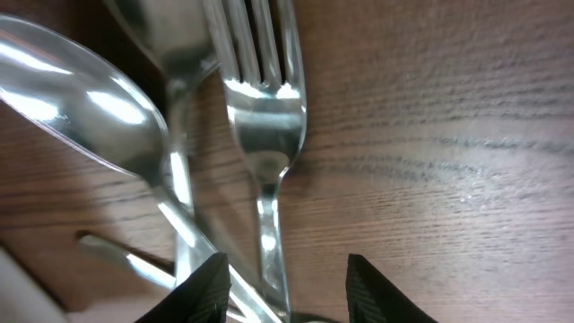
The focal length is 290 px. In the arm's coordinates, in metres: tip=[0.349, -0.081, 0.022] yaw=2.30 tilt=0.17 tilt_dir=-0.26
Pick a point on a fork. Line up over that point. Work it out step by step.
Fork: at (265, 99)
Going straight down, the gripper lands at: (295, 206)
Offset right in the picture ≈ -0.010 m
Offset up in the picture ≈ 0.048 m
Picture right, in the arm's axes = (cos(yaw), sin(yaw)) = (cos(2.30), sin(2.30)) = (-0.666, 0.746)
Picture up, in the arm's axes = (-sin(yaw), cos(yaw)) = (-0.746, -0.666)
Move = offset right · picture right + offset up · picture up = -0.010 · (-0.666, 0.746) + 0.048 · (-0.746, -0.666) = (-0.029, -0.039) m
Target = tip + move = (0.349, -0.081) + (-0.029, -0.039) = (0.320, -0.120) m
Distance to move = √((-0.029)² + (-0.039)²) = 0.049 m
Lined up to begin with (within 0.02 m)? 0.049 ≥ 0.02, so no
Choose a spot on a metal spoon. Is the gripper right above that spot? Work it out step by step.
Metal spoon: at (66, 90)
Going straight down, the gripper lands at: (295, 206)
Offset right in the picture ≈ -0.070 m
Offset up in the picture ≈ 0.051 m
Picture right, in the arm's axes = (cos(yaw), sin(yaw)) = (cos(2.30), sin(2.30)) = (-0.666, 0.746)
Picture up, in the arm's axes = (-sin(yaw), cos(yaw)) = (-0.746, -0.666)
Move = offset right · picture right + offset up · picture up = -0.070 · (-0.666, 0.746) + 0.051 · (-0.746, -0.666) = (0.009, -0.086) m
Target = tip + move = (0.349, -0.081) + (0.009, -0.086) = (0.358, -0.167) m
Distance to move = √(0.009² + (-0.086)²) = 0.086 m
Lined up (within 0.02 m)? 0.086 ≥ 0.02, so no
